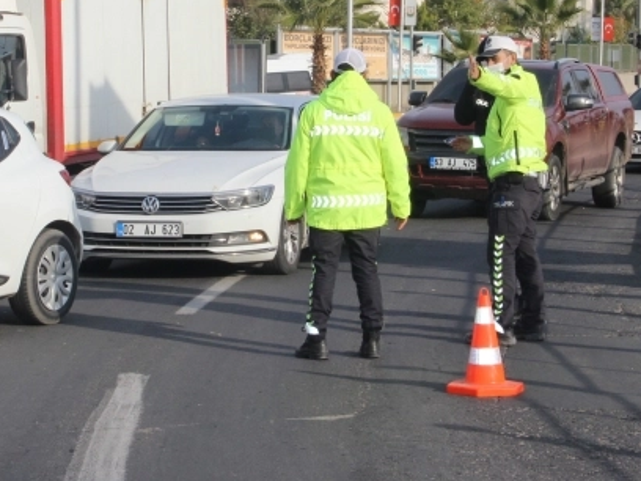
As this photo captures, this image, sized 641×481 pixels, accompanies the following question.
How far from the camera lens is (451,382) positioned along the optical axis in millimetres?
8088

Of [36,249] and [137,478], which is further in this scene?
[36,249]

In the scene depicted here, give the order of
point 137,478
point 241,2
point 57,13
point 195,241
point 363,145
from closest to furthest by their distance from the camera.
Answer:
point 137,478
point 363,145
point 195,241
point 57,13
point 241,2

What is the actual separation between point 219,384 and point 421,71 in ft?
158

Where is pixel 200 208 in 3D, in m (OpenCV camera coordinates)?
(-1.00, -0.27, 12.15)

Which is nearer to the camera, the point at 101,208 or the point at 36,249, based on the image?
the point at 36,249

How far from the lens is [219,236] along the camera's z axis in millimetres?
12149

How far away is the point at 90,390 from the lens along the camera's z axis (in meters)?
7.88

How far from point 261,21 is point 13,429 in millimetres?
49639

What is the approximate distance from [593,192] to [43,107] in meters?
8.03

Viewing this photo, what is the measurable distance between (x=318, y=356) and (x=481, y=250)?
20.9ft

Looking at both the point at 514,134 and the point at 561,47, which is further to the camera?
the point at 561,47

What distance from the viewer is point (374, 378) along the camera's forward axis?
8353 millimetres

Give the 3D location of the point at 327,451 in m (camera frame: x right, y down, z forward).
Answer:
(0.03, 0.95, 6.61)

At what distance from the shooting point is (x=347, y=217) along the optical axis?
869 centimetres

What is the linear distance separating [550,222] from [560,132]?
109cm

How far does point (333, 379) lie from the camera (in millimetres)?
8280

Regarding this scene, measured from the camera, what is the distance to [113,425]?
23.1ft

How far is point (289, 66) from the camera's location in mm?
43238

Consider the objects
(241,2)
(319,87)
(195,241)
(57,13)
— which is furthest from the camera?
(241,2)

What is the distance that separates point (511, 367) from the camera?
8.77 m

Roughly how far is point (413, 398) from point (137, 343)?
2332mm

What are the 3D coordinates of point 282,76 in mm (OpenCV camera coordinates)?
(-1096, -4679, 41489)
